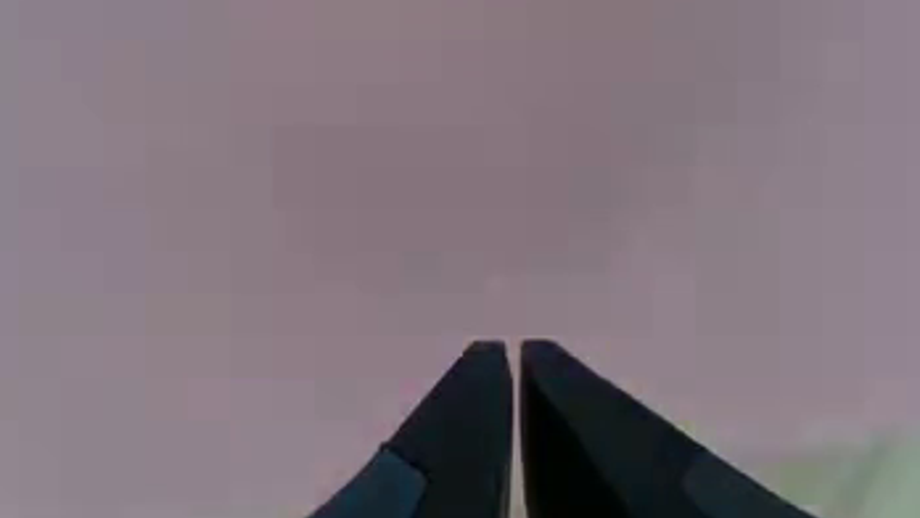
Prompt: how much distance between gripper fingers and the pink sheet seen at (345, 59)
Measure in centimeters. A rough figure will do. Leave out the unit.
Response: 5

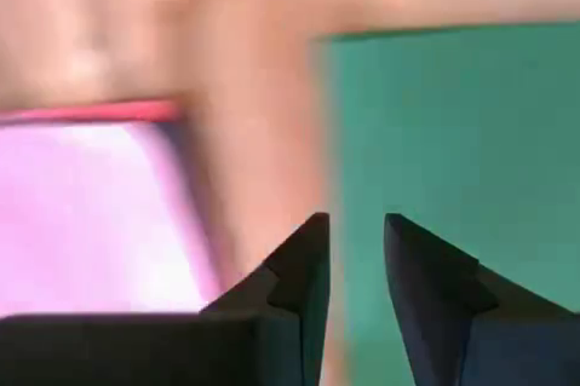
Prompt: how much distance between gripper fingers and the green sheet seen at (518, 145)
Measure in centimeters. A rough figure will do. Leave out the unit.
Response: 8

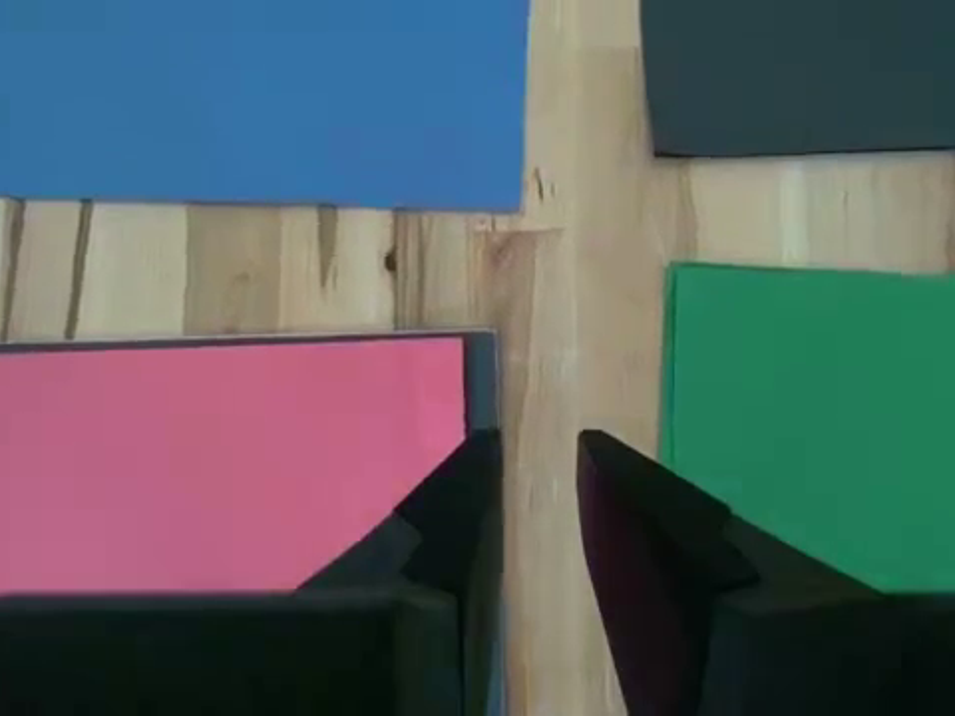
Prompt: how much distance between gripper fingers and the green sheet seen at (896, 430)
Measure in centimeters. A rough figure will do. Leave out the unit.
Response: 22

